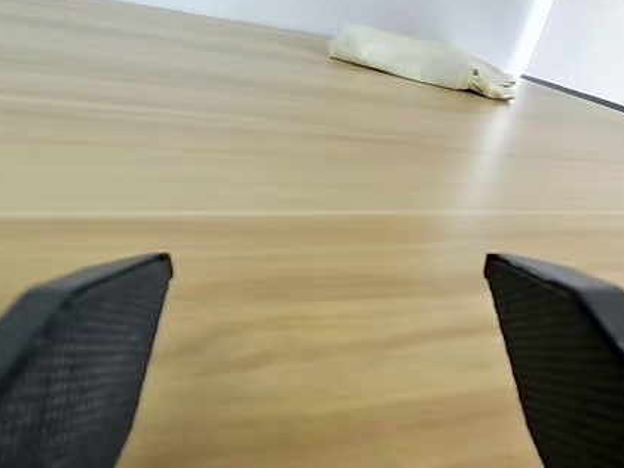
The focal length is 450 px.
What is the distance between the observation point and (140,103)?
29.9 cm

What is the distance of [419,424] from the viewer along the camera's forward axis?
132mm

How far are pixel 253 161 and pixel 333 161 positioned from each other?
56mm

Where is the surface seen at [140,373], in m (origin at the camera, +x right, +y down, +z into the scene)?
(-0.033, 0.027, 0.085)

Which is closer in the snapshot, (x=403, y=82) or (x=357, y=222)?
(x=357, y=222)

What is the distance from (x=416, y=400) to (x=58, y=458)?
0.10m

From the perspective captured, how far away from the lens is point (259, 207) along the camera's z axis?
8.56 inches

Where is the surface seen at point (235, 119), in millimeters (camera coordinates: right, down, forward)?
(-54, -80, 313)

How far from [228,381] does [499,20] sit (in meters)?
0.90

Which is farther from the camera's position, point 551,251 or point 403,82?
point 403,82

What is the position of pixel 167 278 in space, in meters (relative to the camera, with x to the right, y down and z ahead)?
(-0.031, 0.009, 0.093)

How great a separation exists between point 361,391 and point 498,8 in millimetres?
877

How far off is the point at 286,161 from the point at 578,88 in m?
0.74

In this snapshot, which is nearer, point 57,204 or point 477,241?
point 57,204

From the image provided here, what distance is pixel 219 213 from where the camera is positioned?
0.666 ft

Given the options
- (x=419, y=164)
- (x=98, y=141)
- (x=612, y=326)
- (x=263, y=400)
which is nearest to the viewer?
(x=612, y=326)

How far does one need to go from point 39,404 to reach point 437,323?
0.14 m

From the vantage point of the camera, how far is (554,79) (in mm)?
833

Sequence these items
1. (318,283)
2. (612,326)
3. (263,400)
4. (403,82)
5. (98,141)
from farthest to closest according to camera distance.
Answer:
(403,82) > (98,141) > (318,283) > (263,400) > (612,326)

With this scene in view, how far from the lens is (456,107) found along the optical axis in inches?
19.81

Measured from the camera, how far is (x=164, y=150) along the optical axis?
0.805 feet

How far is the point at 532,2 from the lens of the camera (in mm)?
836

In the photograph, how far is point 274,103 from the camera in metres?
0.36
